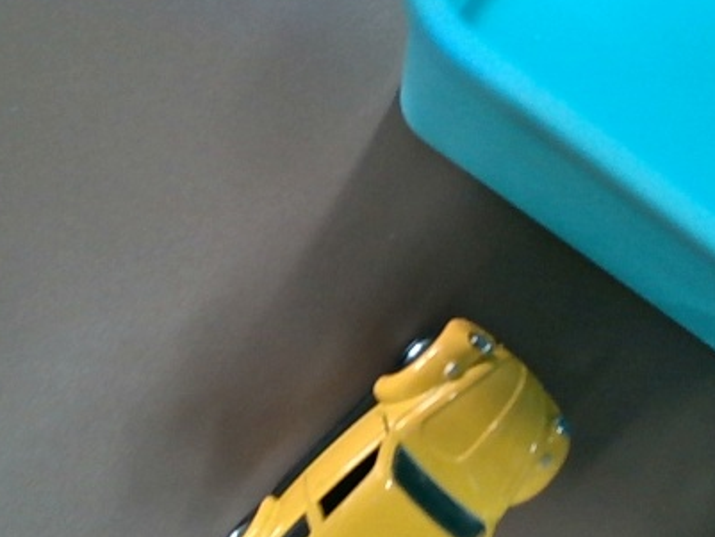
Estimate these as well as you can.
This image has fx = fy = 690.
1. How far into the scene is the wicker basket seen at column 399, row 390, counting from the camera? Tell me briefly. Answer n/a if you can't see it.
n/a
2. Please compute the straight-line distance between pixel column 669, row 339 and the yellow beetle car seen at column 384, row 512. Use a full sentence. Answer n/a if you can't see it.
The direct distance between pixel column 669, row 339 and the yellow beetle car seen at column 384, row 512 works out to 9.5 cm.
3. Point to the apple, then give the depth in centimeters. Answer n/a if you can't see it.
n/a
